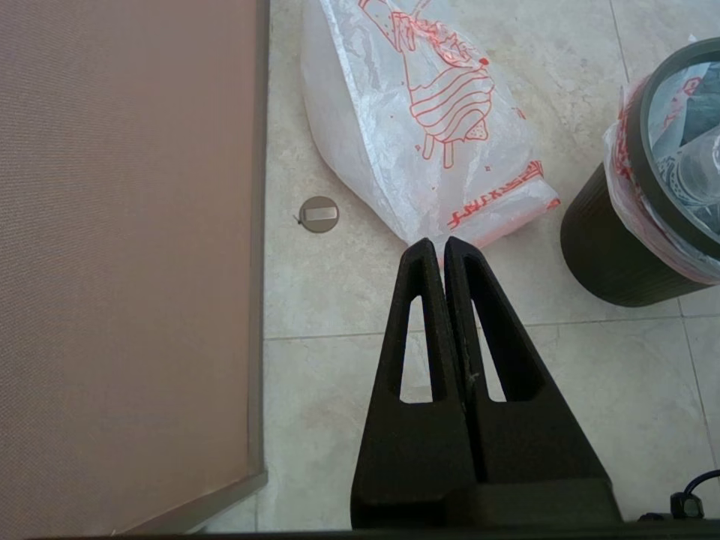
- the bin at <609, 256> observed depth: 23.1 inches
- the spot at pixel <610, 244> distance from viewpoint: 22.3 inches
- the spot at pixel <259, 305> distance from lens: 26.1 inches
- measured distance the bin at <609, 256> to the spot at pixel <287, 209>: 17.9 inches
- the spot at pixel <287, 209> depth estimate: 29.2 inches
